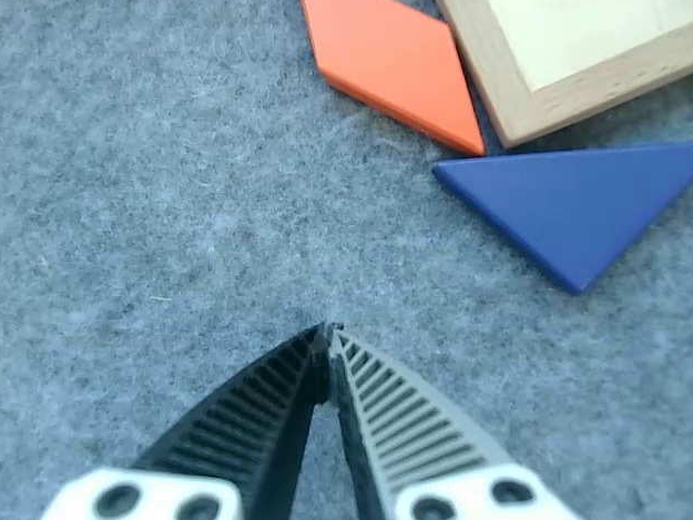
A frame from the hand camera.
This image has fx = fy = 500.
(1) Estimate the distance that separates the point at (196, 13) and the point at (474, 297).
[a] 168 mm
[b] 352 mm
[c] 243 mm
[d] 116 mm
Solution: [d]
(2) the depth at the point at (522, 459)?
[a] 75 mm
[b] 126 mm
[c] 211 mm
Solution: [b]
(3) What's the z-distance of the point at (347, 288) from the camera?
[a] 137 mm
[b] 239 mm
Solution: [a]
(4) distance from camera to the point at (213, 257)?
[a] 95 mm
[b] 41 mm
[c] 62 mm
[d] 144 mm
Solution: [d]
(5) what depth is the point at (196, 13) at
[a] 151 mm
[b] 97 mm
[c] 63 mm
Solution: [a]
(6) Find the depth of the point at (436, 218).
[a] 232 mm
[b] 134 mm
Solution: [b]
